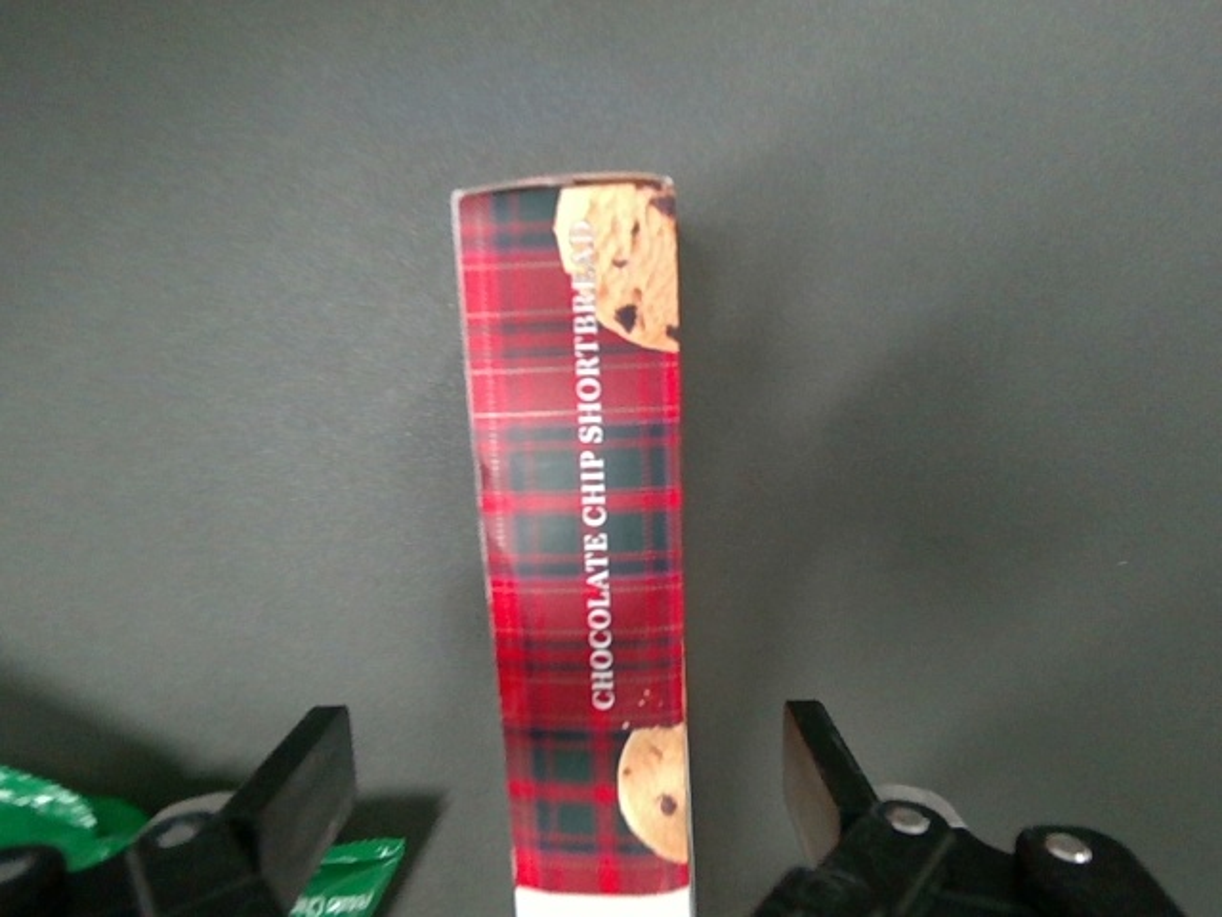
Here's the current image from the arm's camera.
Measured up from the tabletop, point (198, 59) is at 0.0cm.
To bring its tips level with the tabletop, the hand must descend 7.2cm.
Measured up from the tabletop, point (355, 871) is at 2.8cm.
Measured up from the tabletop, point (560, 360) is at 8.6cm.
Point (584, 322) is 8.5cm above the tabletop.
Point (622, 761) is 8.6cm above the tabletop.
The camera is 22.3cm above the tabletop.
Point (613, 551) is 8.6cm above the tabletop.
